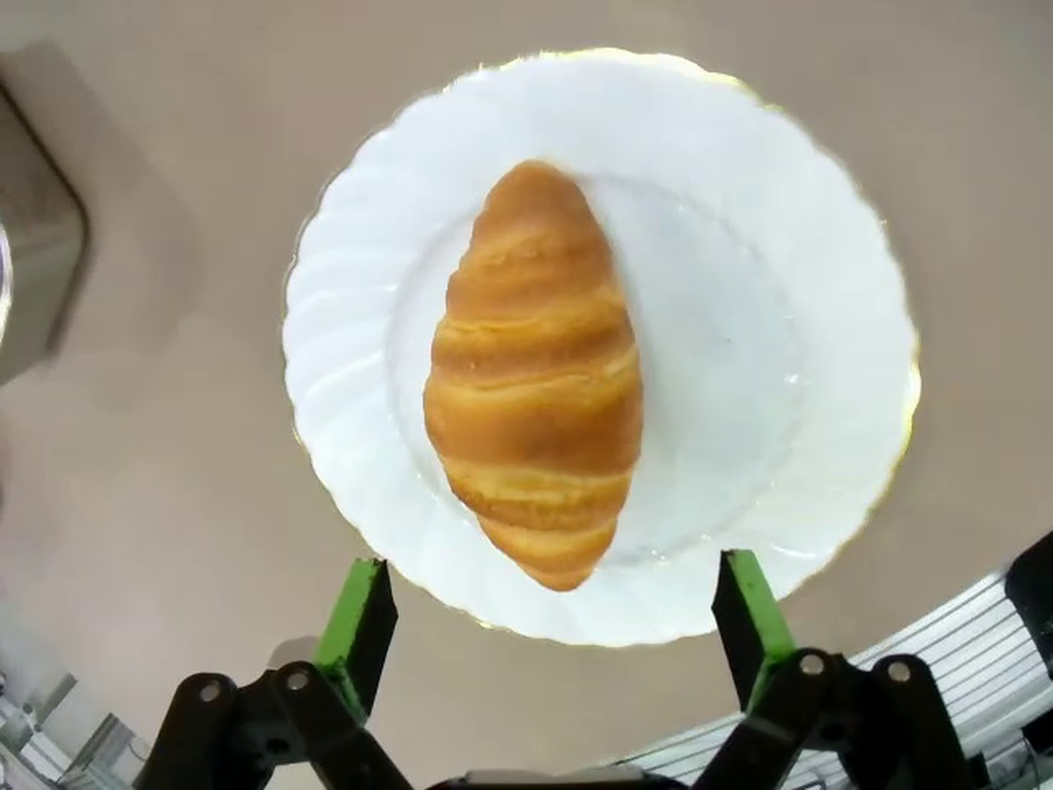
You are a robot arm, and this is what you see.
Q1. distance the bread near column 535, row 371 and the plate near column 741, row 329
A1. Around 0.071m.

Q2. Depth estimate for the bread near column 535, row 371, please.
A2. Looks like 0.159m.

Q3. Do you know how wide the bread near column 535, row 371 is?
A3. I'd say 0.063m.

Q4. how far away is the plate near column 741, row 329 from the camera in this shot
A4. 0.180m from the camera.

